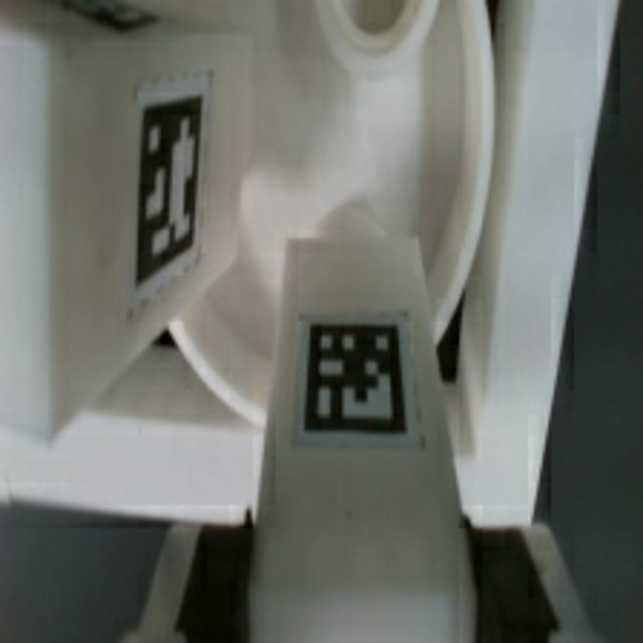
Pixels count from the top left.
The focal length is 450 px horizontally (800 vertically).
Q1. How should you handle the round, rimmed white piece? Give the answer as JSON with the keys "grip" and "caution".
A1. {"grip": "hold it gently by its raised rim", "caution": "avoid knocking it against the nearby white parts"}

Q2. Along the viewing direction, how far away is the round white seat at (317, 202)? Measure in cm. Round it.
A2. It's roughly 15cm from the lens.

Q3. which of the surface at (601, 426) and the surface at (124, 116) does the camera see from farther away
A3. I'd go with the surface at (601, 426).

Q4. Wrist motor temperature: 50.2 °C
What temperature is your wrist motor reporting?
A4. 50.2 °C

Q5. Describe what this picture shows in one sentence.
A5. A gripper holds a white part with a square marker above a round, rimmed white piece, with another marked white part to the left and a white frame around them on a dark surface.

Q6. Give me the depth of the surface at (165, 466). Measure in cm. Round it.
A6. The camera is 15cm from the surface at (165, 466).

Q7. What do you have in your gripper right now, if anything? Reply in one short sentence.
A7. I am holding a white part with a black-and-white square marker on it.

